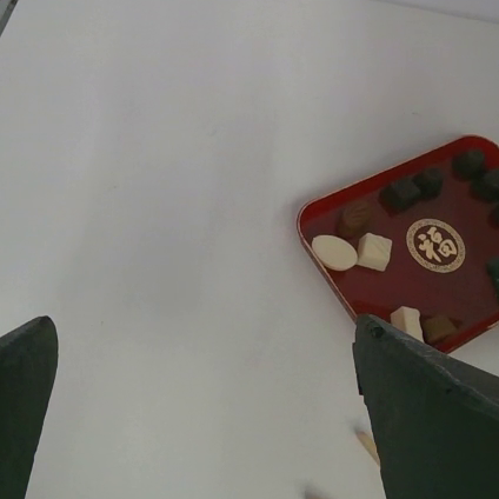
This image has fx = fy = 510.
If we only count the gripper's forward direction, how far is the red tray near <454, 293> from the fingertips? 18.0 centimeters
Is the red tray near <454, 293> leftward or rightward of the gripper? right
